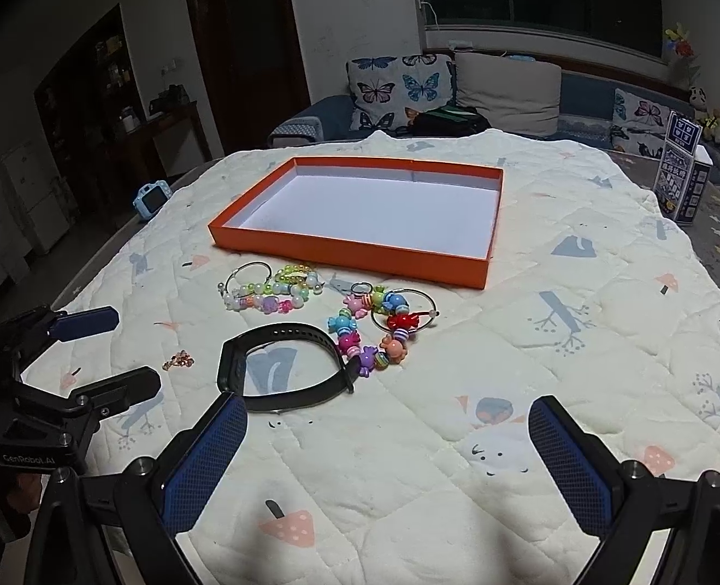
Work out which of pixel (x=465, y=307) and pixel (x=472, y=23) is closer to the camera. Pixel (x=465, y=307)
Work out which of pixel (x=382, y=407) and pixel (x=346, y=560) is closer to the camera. Pixel (x=346, y=560)
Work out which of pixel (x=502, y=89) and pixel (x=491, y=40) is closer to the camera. Pixel (x=502, y=89)
